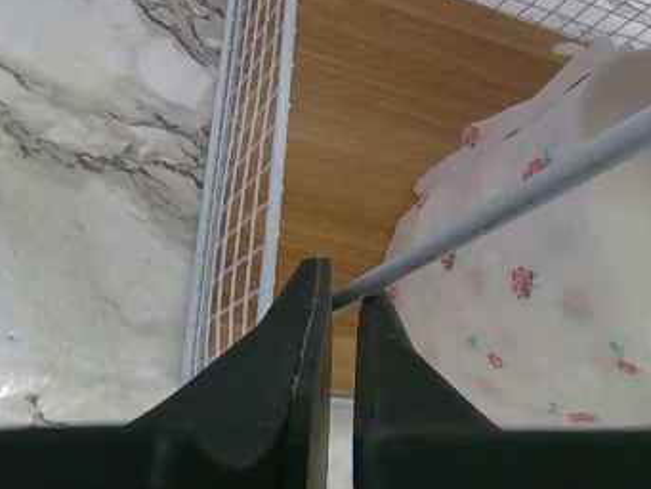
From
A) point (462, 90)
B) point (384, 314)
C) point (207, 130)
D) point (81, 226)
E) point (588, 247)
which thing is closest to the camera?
point (384, 314)

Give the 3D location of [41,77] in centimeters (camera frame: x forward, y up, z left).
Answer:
(27.7, 6.1, 10.3)

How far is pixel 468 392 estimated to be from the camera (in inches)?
10.09

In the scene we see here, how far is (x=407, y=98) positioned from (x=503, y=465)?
0.30 metres

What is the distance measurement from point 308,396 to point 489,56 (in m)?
0.29

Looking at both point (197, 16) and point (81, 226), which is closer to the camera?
point (81, 226)

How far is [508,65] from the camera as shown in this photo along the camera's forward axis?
35.1cm

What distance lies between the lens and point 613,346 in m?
0.19

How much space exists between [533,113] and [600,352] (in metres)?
0.08

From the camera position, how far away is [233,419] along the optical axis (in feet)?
0.28

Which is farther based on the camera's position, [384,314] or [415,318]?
[415,318]

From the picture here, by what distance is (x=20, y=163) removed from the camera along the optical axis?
0.873 ft

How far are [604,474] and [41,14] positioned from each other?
0.964 ft

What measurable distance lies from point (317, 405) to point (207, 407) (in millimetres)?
13

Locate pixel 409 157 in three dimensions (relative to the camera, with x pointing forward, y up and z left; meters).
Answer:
(0.313, 0.037, -0.036)

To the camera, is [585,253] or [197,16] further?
[197,16]

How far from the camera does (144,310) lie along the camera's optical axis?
0.880ft

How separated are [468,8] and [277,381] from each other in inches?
11.70

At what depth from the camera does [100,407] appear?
255mm

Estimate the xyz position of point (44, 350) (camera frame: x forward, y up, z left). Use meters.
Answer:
(0.253, -0.034, 0.091)

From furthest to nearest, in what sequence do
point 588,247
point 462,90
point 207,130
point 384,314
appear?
point 462,90 > point 207,130 > point 588,247 > point 384,314

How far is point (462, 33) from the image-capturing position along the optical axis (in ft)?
1.13

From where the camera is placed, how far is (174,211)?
0.28 m
